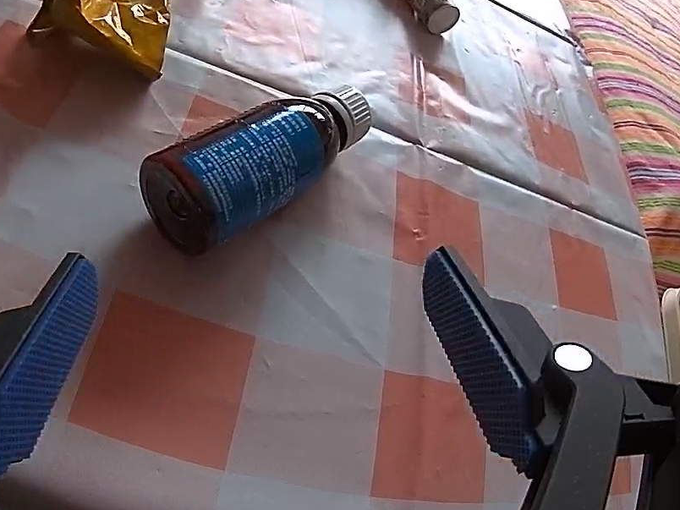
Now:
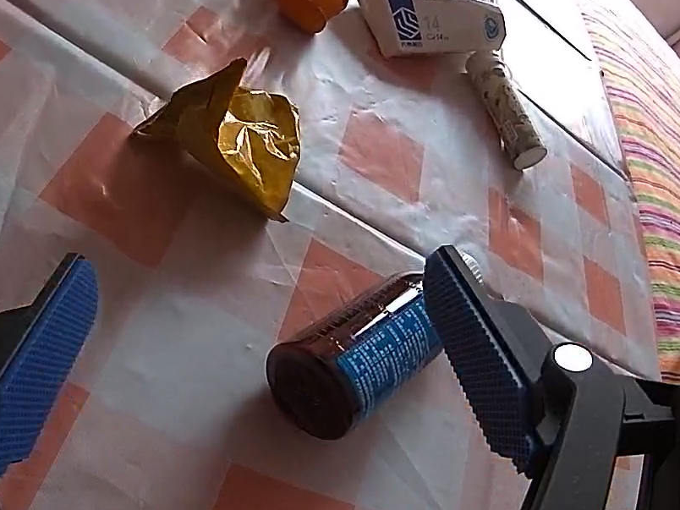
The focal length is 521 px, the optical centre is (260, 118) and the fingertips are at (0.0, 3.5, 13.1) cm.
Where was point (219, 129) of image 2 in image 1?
[81, 2]
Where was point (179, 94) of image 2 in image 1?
out of view
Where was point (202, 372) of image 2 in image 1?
[87, 207]
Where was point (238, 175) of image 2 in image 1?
[107, 38]
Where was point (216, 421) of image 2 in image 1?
[99, 249]
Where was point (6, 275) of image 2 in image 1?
out of view
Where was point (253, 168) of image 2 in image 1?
[121, 32]
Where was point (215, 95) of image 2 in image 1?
out of view
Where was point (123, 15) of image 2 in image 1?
out of view
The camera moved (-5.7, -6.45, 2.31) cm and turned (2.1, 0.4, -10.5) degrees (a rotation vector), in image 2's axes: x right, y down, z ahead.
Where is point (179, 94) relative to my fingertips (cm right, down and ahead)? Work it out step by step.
Match in image 1: out of view, so can't triangulate
Depth by eye ≈ 20.8 cm
Right of the camera = (x - centre x) * depth / focal length = (179 - 260) * 20.8 / 521 = -3.2 cm
Down from the camera = (y - centre y) * depth / focal length = (94 - 118) * 20.8 / 521 = -1.0 cm
From the fingertips = (right, down, depth) - fingertips = (-3.2, -1.0, 20.8) - (0.0, 3.5, 13.1) = (-3.2, -4.5, 7.7) cm
Is that point where the fingertips would close? no
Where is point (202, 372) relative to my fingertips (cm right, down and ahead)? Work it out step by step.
Match in image 1: (87, 207)
Lens distortion: too large to triangulate
Depth by eye ≈ 17.7 cm
Right of the camera ≈ -2.2 cm
Down from the camera ≈ 9.5 cm
From the fingertips = (right, down, depth) - fingertips = (-2.2, 9.5, 17.7) - (0.0, 3.5, 13.1) = (-2.2, 6.0, 4.6) cm
Is that point where the fingertips would close? no
